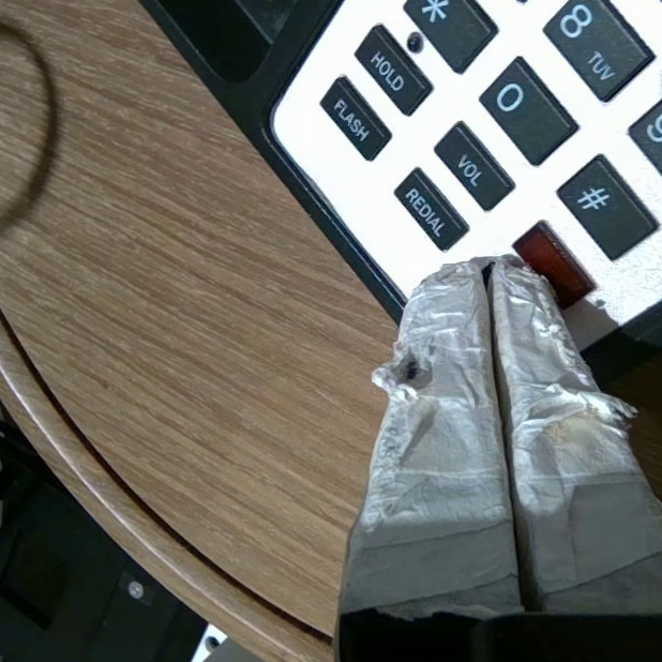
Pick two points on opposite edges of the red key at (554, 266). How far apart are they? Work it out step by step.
True size: about 1.5 cm
Endpoints: (526, 231), (580, 299)
Size in pixels = sqrt((580 - 526)^2 + (299 - 231)^2) = 87 px
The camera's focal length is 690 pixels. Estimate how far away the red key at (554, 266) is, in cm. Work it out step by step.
Distance from the camera = focal length * true size / size in pixels = 690 * 1.5 / 87 = 11.9 cm
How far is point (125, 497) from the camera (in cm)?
24.4
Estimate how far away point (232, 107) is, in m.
0.139
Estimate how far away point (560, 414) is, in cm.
9.9
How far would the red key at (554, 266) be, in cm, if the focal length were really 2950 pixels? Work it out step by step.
Distance from the camera = focal length * true size / size in pixels = 2950 * 1.5 / 87 = 50.9 cm
